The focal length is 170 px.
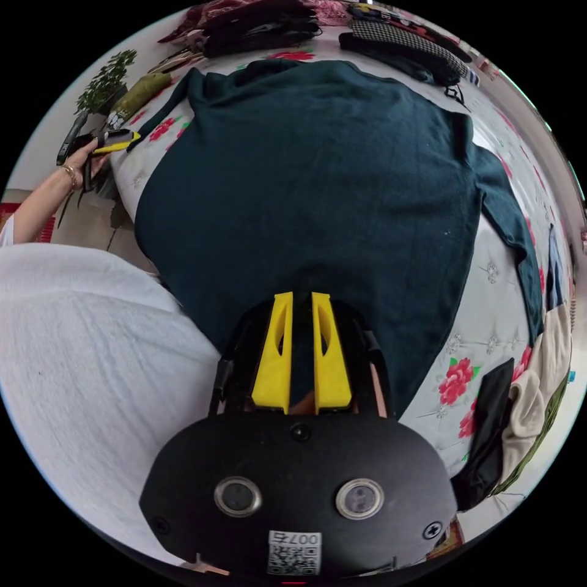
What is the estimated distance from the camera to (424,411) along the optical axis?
0.23 metres

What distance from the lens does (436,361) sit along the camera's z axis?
8.69 inches

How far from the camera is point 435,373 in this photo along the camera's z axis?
0.725ft
